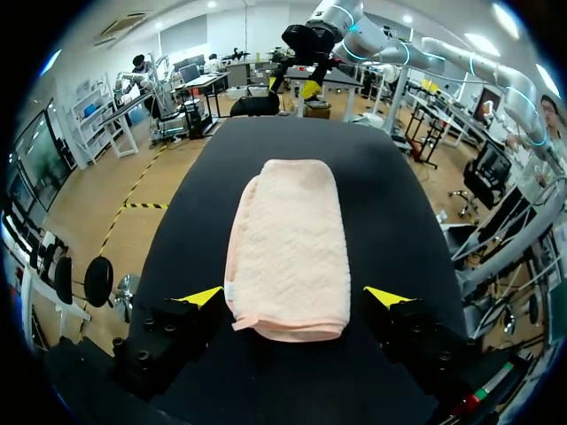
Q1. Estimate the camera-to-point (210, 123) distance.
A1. 2.15 meters

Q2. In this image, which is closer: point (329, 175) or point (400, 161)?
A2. point (329, 175)

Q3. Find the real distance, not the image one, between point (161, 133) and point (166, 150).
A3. 0.35 meters

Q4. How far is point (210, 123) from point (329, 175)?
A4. 2.44 meters

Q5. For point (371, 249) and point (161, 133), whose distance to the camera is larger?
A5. point (161, 133)

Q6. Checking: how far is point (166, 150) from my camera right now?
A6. 1.85 meters

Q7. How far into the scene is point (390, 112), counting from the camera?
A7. 1.95 meters

